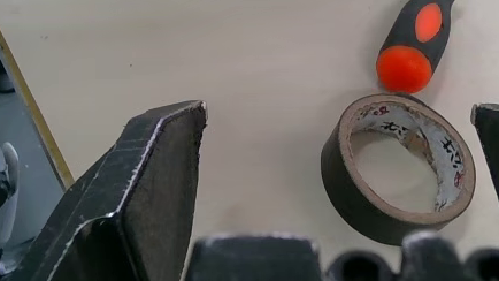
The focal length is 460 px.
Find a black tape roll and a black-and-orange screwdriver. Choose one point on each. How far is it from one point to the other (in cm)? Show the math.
Black tape roll: pixel (397, 116), depth: about 16.7 cm
Black-and-orange screwdriver: pixel (412, 51), depth: about 17.8 cm
Difference in the image plane: about 2.7 cm
Depth difference = 17.8 - 16.7 = 1.1 cm
Total distance = sqrt(difference in the image plane^2 + depth difference^2) = sqrt(2.7^2 + 1.1^2) = 2.9 cm
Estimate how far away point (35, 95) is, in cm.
13.9
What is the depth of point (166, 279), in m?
0.069
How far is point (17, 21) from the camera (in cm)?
15.4
